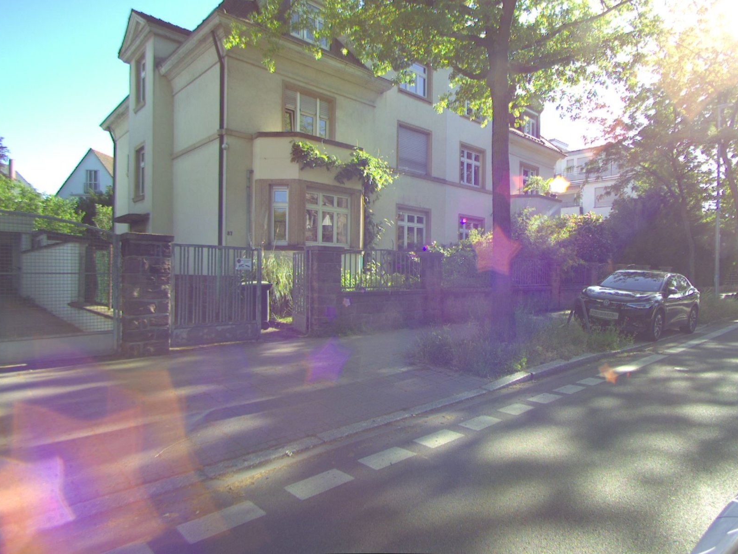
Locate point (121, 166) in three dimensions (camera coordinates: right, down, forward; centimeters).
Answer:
(-1154, -493, 2154)

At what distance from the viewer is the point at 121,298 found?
23.4 ft

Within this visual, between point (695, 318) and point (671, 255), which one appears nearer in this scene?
point (695, 318)

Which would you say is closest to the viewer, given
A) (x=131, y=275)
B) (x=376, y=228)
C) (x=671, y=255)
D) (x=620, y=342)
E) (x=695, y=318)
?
(x=131, y=275)

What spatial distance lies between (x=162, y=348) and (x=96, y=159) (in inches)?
2212

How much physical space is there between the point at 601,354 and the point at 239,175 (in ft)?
34.2

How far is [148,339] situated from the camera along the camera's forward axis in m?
7.11

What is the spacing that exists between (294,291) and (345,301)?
1346 mm

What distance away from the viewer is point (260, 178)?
13.4 m

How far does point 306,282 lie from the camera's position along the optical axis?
30.8ft

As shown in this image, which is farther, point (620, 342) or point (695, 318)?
point (695, 318)

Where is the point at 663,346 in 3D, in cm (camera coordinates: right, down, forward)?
(624, 142, 955)

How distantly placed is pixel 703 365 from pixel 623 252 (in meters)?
22.0

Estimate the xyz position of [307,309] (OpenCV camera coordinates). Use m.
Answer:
(-1.25, 0.63, 9.34)

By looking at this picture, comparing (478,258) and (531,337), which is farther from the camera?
(478,258)

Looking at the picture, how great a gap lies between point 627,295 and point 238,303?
869 centimetres

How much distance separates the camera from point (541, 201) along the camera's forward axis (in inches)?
900

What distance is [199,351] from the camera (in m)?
7.38

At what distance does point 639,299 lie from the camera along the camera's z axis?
10374 mm

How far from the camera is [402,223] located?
18.2 meters

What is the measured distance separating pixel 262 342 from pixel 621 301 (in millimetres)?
8151

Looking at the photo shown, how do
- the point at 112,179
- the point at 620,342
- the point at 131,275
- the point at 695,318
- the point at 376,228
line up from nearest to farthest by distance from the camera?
the point at 131,275 → the point at 620,342 → the point at 695,318 → the point at 376,228 → the point at 112,179

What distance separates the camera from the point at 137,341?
23.0 ft
